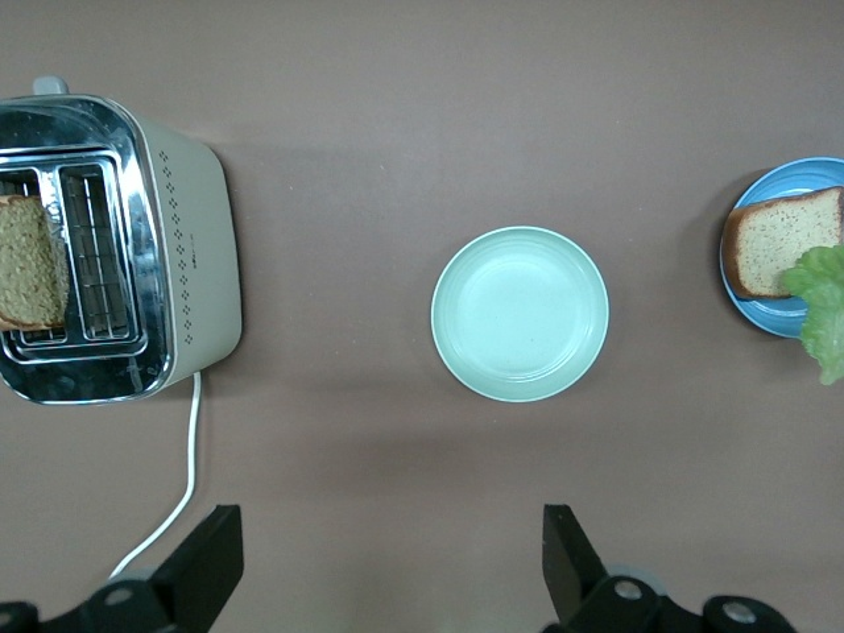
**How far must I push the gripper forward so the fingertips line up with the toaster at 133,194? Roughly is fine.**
around 25 centimeters

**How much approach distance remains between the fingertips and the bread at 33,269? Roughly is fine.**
around 25 centimeters

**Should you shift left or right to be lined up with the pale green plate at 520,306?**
right

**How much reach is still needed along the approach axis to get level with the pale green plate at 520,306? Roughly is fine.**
around 43 centimeters

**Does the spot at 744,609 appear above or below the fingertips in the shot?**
below

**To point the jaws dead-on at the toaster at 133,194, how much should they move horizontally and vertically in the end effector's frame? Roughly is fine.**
left by 22 centimeters, up by 14 centimeters

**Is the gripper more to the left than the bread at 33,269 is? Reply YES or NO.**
NO

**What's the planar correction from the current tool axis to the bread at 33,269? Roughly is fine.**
left by 31 centimeters, up by 8 centimeters

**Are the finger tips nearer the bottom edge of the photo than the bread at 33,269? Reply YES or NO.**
YES

